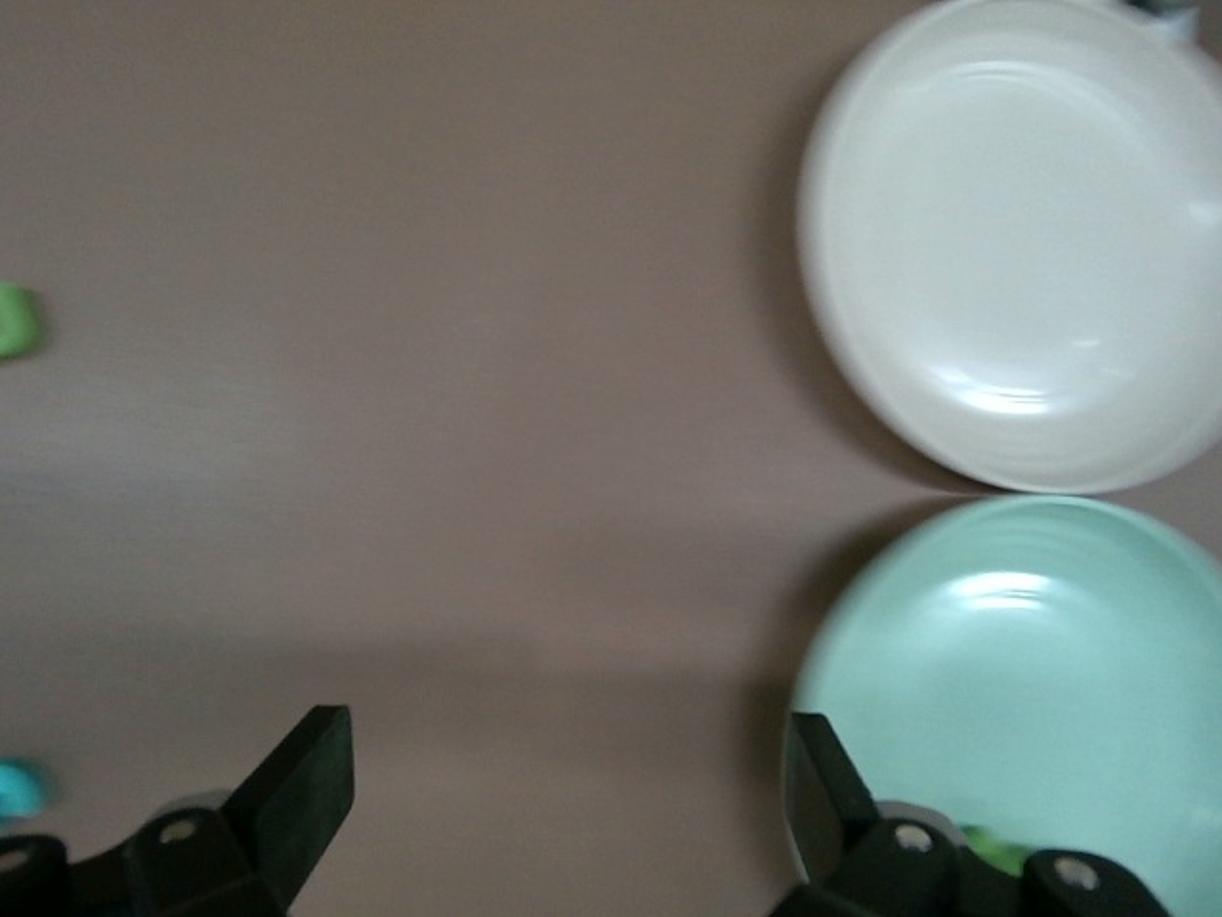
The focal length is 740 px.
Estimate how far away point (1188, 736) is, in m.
0.29
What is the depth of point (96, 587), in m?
0.26
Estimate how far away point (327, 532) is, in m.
0.27
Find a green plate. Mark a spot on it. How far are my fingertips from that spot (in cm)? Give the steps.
Where the fingertips would meet: at (570, 746), depth ≈ 16.4 cm
Green plate: at (1016, 673), depth ≈ 29.8 cm
Forward = object depth - fingertip depth = 29.8 - 16.4 = 13.4 cm
Right of the fingertips ≈ 17.2 cm
Down from the fingertips ≈ 2.2 cm
Distance = √(forward² + right² + down²) = √(13.4² + 17.2² + 2.2²) = 21.9 cm
